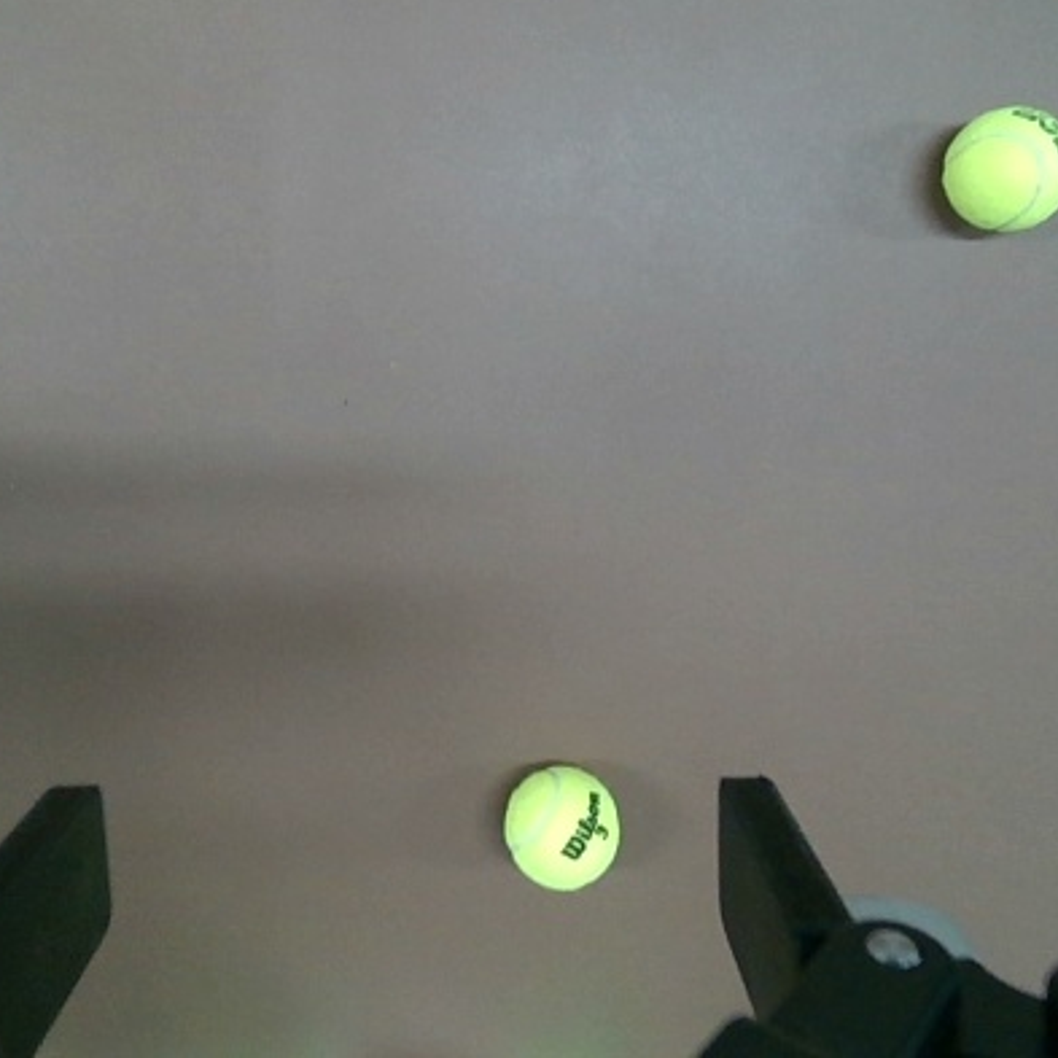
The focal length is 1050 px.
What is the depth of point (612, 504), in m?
0.632
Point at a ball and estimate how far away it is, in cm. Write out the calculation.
Pixel: (1010, 168)
Endpoints: (1010, 109), (1010, 230)
Span in the image = 230 - 109 = 121 px
Physical span ≈ 6.4 cm
Distance from the camera = focal length · physical span / span in the image = 1050 · 6.4 / 121 = 55.5 cm
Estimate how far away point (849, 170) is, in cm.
60.6
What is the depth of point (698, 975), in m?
0.674
